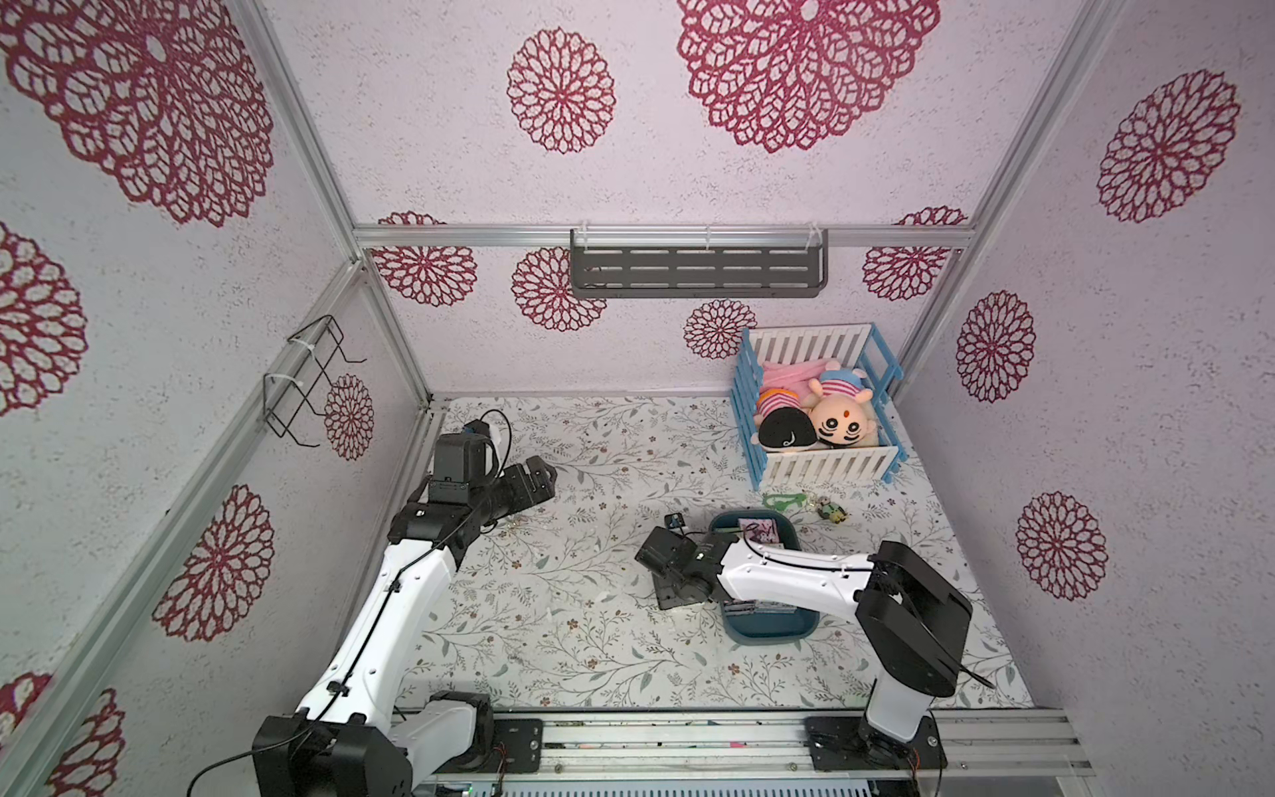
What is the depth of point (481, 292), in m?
1.062
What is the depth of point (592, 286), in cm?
105.9
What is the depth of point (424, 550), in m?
0.516
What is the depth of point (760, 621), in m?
0.888
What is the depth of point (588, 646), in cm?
85.6
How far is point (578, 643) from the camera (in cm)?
85.8
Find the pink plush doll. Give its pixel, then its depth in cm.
(787, 382), 113.9 cm
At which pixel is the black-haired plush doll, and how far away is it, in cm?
(789, 426), 100.4 cm
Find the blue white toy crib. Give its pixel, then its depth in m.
(862, 346), 1.123 m
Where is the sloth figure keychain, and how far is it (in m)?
(833, 512), 1.009 m
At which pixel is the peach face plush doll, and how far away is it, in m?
(838, 400), 1.042 m
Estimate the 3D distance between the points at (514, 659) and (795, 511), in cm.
61.4
